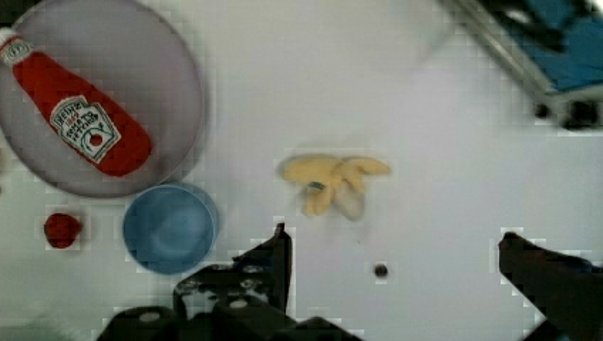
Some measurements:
(1) What is the depth value of the spot at (204, 257) (cm)? Number only.
Solution: 54.2
(2) If I'm looking through this camera, how far away is the spot at (246, 122) (cm)? Number only.
Solution: 57.8
(3) The spot at (246, 122) from the spot at (253, 178), distance (cm)? Number only.
Solution: 7.4
(4) the depth at the spot at (502, 139) (cm)? Number only.
Solution: 57.1
(5) how far is the spot at (24, 239) from the spot at (440, 294) in real life
(Unit: cm) Number only.
Solution: 53.6
(6) Now find how far the spot at (204, 257) is from the spot at (502, 139). (Unit: cm) Number only.
Solution: 40.9
